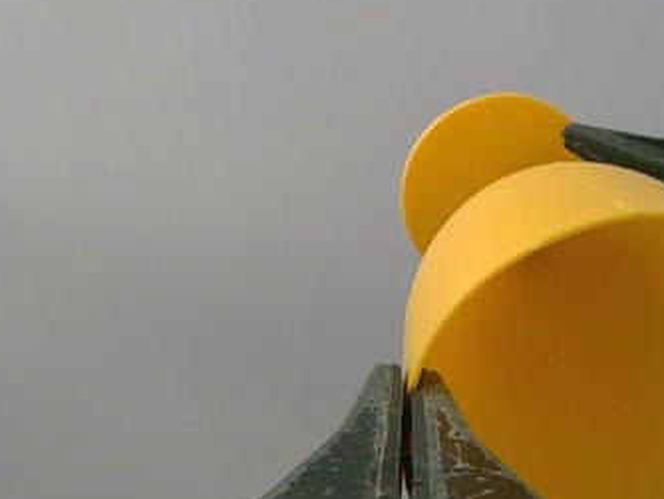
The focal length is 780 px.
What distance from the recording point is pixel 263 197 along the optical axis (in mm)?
731

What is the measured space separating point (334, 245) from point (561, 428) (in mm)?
556

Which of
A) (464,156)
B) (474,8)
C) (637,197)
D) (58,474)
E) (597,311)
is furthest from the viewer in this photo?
(474,8)

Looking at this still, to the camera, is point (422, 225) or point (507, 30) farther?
point (507, 30)

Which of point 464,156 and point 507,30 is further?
point 507,30

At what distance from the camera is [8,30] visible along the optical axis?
2.346 feet

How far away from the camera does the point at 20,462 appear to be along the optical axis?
0.698m

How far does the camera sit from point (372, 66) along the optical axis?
2.432 ft

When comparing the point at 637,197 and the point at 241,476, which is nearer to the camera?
the point at 637,197

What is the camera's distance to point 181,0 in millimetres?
728

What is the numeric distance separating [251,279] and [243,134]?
133 millimetres

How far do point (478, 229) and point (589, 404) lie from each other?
0.211ft

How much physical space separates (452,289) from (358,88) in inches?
24.55

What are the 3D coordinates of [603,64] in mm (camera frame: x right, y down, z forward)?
(268, -183, 754)

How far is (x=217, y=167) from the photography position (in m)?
0.729

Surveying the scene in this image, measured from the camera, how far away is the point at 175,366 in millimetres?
716

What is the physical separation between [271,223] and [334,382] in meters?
0.159

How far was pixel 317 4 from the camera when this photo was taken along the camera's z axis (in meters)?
0.738

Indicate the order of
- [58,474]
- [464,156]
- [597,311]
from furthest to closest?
[58,474], [464,156], [597,311]

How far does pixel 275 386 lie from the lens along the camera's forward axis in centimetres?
72.3

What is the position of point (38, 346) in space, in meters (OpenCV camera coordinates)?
(-0.254, 0.086, 0.705)

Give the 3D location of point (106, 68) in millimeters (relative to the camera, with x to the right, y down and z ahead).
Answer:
(-197, -159, 723)

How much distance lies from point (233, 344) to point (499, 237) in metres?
0.602
